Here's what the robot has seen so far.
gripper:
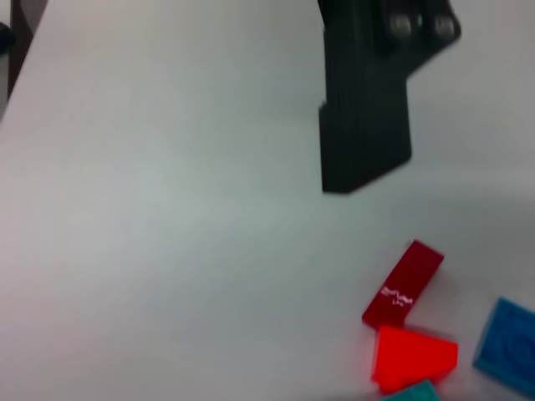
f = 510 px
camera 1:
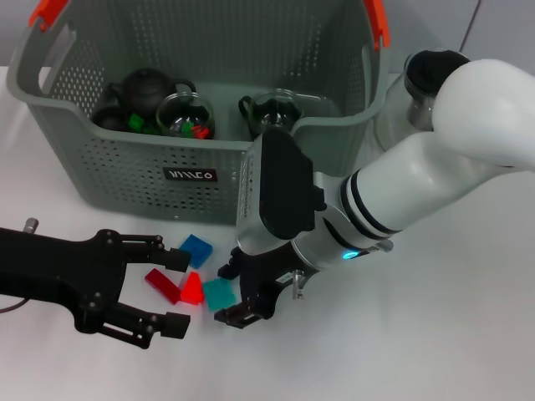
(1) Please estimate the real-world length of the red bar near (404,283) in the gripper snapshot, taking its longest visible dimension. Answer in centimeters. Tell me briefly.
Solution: Somewhere around 4.6 cm.
